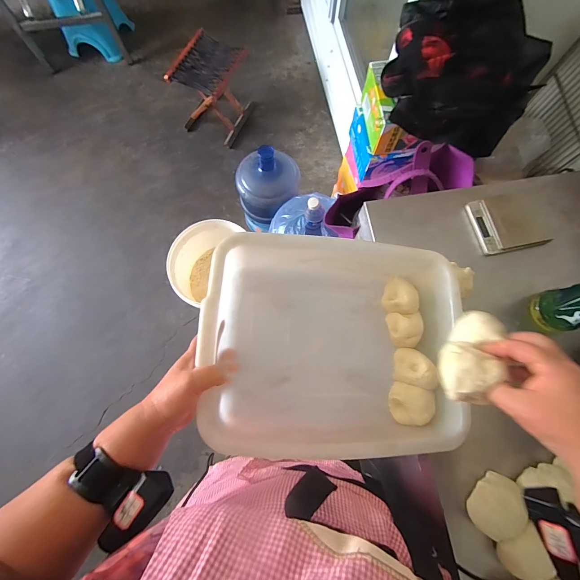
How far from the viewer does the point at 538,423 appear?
0.28 metres

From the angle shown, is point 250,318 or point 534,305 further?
point 534,305

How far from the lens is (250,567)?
20.4 cm

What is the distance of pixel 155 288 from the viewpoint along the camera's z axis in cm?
135.3

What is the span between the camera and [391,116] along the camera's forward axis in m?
0.75

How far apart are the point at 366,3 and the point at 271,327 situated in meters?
1.41

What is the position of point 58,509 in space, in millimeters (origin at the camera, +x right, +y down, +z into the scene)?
(-211, 200, 274)

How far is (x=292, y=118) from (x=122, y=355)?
1448mm

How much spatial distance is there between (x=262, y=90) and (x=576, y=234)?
160.6 centimetres

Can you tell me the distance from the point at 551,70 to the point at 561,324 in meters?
0.98

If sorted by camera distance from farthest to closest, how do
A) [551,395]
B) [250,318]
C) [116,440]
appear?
[250,318], [116,440], [551,395]

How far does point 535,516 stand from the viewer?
28.9 cm

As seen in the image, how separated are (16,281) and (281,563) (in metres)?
1.71

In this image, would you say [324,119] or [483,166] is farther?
[324,119]

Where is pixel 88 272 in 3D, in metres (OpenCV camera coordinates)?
(-0.910, -0.080, 1.355)

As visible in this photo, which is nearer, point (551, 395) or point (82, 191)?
point (551, 395)

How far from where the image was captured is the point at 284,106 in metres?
1.63

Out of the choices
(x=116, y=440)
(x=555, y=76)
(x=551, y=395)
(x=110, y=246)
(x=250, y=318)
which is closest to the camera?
(x=551, y=395)

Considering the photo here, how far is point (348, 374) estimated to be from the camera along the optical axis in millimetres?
473

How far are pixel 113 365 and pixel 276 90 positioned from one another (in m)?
1.62

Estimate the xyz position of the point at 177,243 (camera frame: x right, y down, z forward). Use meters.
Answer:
(-0.384, -0.161, 1.030)

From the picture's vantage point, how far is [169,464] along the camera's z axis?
1133 millimetres

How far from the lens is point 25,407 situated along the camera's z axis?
1.28 meters
